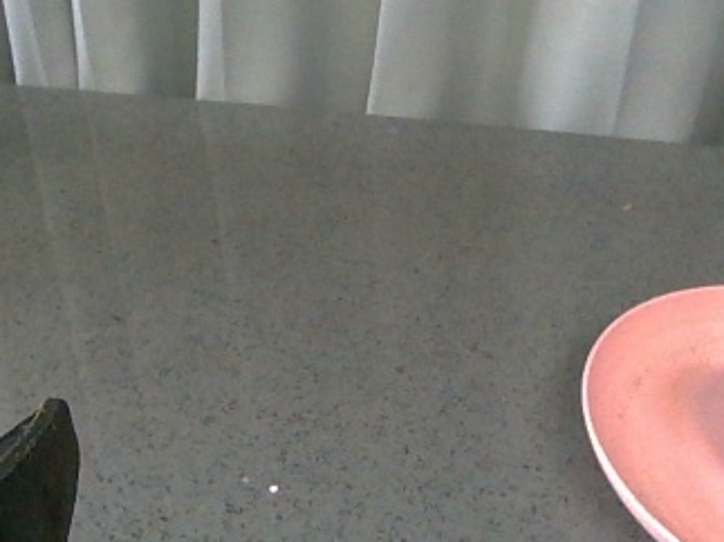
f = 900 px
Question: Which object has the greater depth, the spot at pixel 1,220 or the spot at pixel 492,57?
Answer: The spot at pixel 492,57

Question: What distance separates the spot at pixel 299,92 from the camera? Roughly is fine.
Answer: 763 mm

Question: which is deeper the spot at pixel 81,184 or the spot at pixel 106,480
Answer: The spot at pixel 81,184

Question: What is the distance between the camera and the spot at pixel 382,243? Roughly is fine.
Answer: 587 mm

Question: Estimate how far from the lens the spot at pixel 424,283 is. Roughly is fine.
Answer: 549 mm

